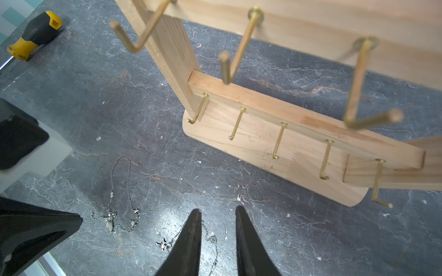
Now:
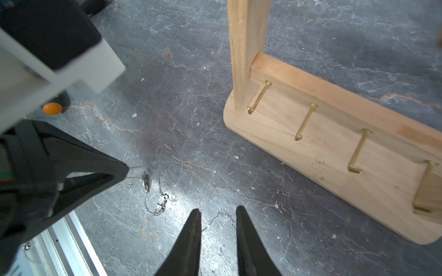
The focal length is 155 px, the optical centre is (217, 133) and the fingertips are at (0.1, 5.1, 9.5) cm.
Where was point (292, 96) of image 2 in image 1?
[226, 103]
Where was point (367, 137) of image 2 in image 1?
[286, 128]
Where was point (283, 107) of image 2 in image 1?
[233, 111]
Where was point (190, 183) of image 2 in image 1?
[160, 194]
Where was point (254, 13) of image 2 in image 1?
[168, 45]
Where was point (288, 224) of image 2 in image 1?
[250, 212]
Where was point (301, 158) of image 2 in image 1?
[253, 152]
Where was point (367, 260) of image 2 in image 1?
[316, 229]
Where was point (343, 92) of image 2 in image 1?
[260, 96]
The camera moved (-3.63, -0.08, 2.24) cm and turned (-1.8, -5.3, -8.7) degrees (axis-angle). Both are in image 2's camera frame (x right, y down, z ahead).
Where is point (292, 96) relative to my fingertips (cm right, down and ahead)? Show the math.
Same point in image 1: (226, 103)
Lens distortion: small
With the camera's turn undone = (226, 103) rotated by (1.8, 5.3, 8.7) degrees = (245, 100)
Disparity in x = 245 - 292 = -47 px
Pixels from centre = 245 - 217 = 28 px
Depth = (focal length * move right - pixels from centre * move ahead) / disparity = (155 * (-3.63) - 28 * 2.24) / (-47) = (-562.65 - 62.72) / (-47) = -625.37 / (-47) = 13.3 cm
Right of the camera ≈ 6.4 cm
Down from the camera ≈ -3.0 cm
From the fingertips = (right, down, depth) - fingertips = (6.4, -3.0, 13.3) - (0.1, 5.1, 9.5) = (6.3, -8.1, 3.8) cm
Is that point where the fingertips would close? no
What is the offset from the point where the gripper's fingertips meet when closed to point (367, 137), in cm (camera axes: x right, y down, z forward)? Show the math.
Same point in image 1: (286, 128)
Lens distortion: small
With the camera's turn undone = (286, 128) rotated by (1.8, 5.3, 8.7) degrees = (304, 135)
Disparity in x = 304 - 367 = -63 px
Pixels from centre = 304 - 217 = 87 px
Depth = (focal length * move right - pixels from centre * move ahead) / disparity = (155 * (-3.63) - 87 * 2.24) / (-63) = (-562.65 - 194.88) / (-63) = -757.53 / (-63) = 12.0 cm
Right of the camera = (x - centre x) * depth / focal length = (367 - 217) * 12.0 / 155 = 11.6 cm
Down from the camera = (y - centre y) * depth / focal length = (137 - 133) * 12.0 / 155 = 0.3 cm
From the fingertips = (right, down, depth) - fingertips = (11.6, 0.3, 12.0) - (0.1, 5.1, 9.5) = (11.5, -4.8, 2.5) cm
Is that point where the fingertips would close? no
